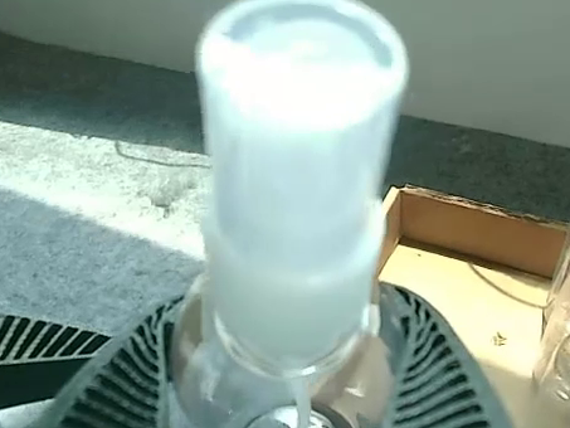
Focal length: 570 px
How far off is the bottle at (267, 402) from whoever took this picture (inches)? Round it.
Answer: 4 in from the camera.
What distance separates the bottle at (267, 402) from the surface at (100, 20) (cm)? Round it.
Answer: Roughly 56 cm.
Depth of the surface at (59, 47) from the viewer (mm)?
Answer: It's roughly 626 mm from the lens.
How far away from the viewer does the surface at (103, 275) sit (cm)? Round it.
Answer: Roughly 37 cm.
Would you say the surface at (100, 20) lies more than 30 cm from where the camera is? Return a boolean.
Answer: true
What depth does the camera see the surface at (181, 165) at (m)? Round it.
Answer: Somewhere near 0.45 m.
